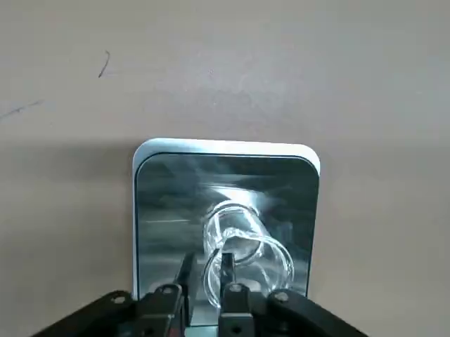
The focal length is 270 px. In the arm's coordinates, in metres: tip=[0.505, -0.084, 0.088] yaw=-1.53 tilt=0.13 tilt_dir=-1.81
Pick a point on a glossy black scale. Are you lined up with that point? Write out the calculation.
Glossy black scale: at (169, 196)
Spot straight below the gripper: (206, 232)
Offset right in the picture ≈ -0.027 m
Offset up in the picture ≈ 0.027 m
Picture right, in the arm's axes = (cos(yaw), sin(yaw)) = (cos(-1.53), sin(-1.53)) = (0.041, -0.999)
Picture up, in the arm's axes = (-sin(yaw), cos(yaw)) = (0.999, 0.041)
Move = offset right × picture right + offset up × picture up = -0.027 × (0.041, -0.999) + 0.027 × (0.999, 0.041) = (0.026, 0.028) m
New position = tip + move = (0.505, -0.084) + (0.026, 0.028) = (0.531, -0.056) m
Length of the move = √(0.026² + 0.028²) = 0.038 m
Lined up (within 0.02 m)? 0.038 ≥ 0.02, so no
